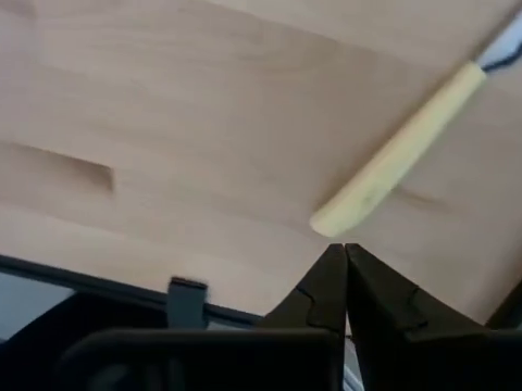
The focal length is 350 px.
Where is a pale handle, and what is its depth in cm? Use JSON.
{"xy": [380, 175], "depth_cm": 18.3}
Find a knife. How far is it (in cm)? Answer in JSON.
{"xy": [356, 200], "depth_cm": 19.3}
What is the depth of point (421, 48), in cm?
14.9
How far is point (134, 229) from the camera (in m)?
0.217
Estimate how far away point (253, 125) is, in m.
0.175
